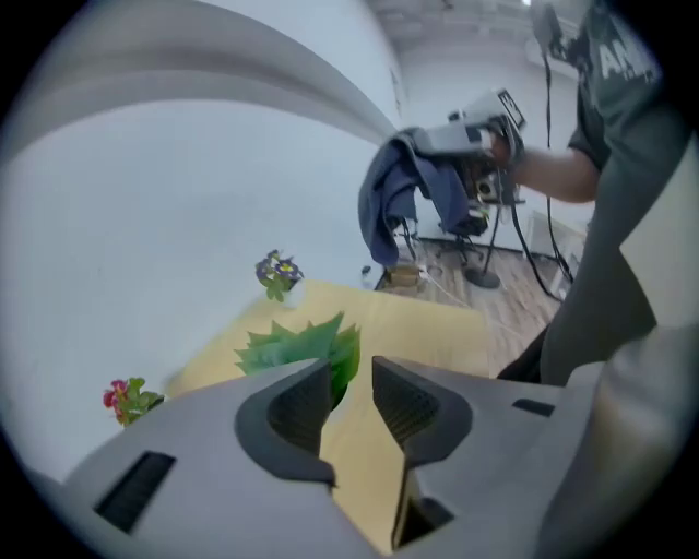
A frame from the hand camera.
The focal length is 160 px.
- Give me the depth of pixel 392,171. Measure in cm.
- approximately 14.6cm
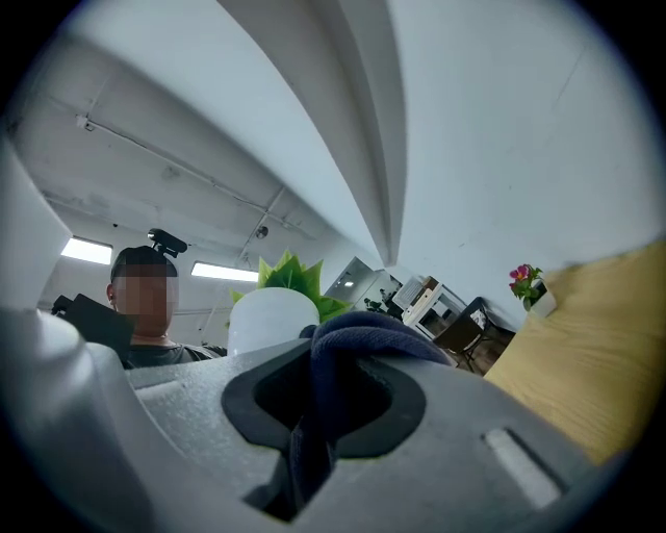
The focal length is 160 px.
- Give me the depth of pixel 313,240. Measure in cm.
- approximately 378.9cm
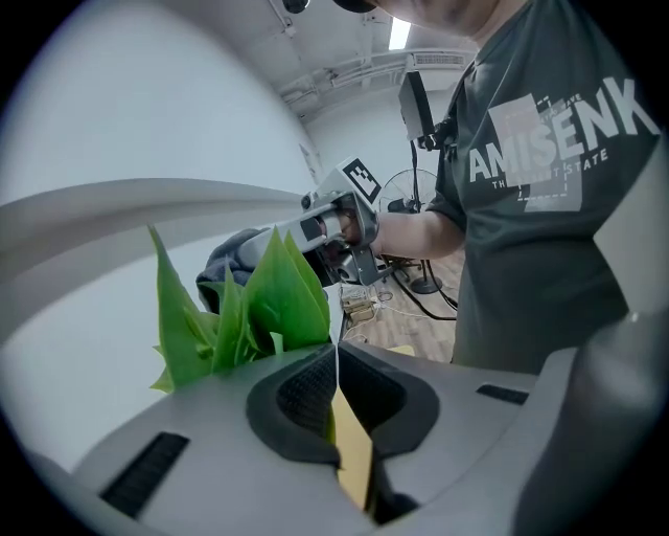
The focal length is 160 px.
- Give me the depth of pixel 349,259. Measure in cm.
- approximately 18.1cm
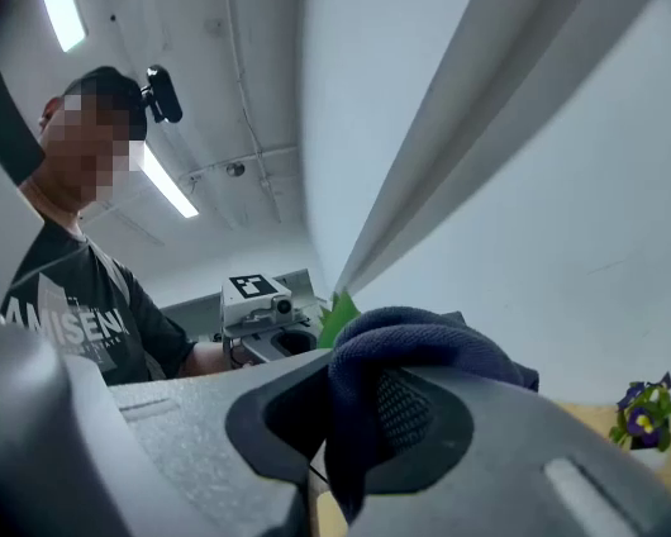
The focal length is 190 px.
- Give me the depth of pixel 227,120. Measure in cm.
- approximately 154.7cm
